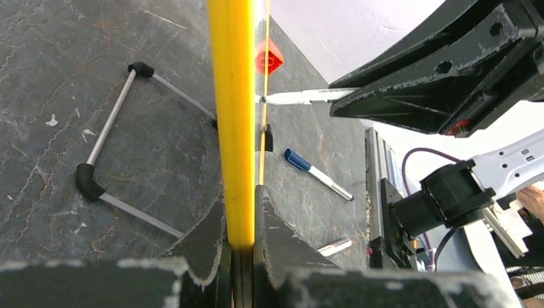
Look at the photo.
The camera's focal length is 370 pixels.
The spot at pixel x=239, y=237 sits 88 millimetres from the camera.
The depth of the spot at pixel x=277, y=128 is 491 millimetres.
From the viewpoint of this photo, the spot at pixel x=332, y=235 is 447 millimetres away.
Ranking the spot at pixel x=35, y=224 and the spot at pixel x=503, y=186 by depth, the farther comes out as the spot at pixel x=503, y=186.
Given the spot at pixel x=486, y=148 and the spot at pixel x=100, y=22, the farther one from the lens is the spot at pixel x=486, y=148.
Taking depth into account, the spot at pixel x=35, y=224 and the spot at pixel x=486, y=148 are 902 millimetres apart.
The direct distance between the spot at pixel x=239, y=237 and the spot at pixel x=100, y=22 works out to 316 millimetres.
